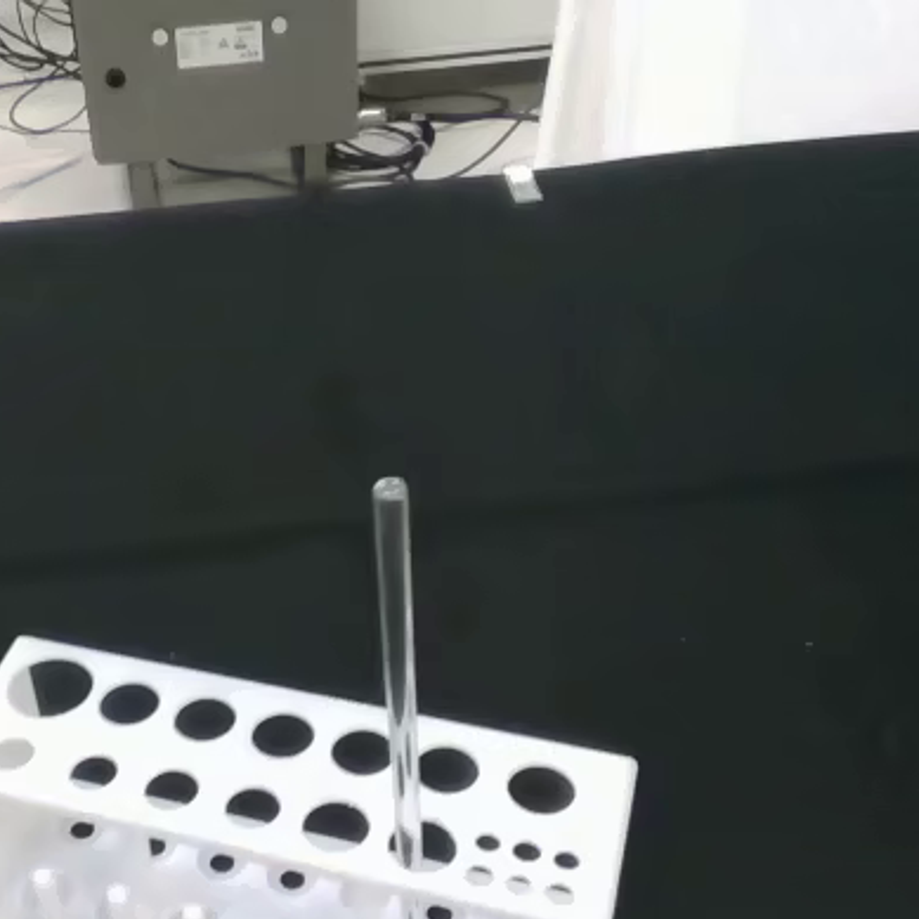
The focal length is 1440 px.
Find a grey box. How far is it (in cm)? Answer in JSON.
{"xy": [171, 88], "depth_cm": 237.6}
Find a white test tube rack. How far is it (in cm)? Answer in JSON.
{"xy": [187, 887], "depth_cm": 54.8}
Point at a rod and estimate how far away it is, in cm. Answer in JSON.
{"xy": [390, 494], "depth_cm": 33.5}
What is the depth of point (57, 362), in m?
0.832
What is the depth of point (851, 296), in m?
0.841
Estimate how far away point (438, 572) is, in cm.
68.1
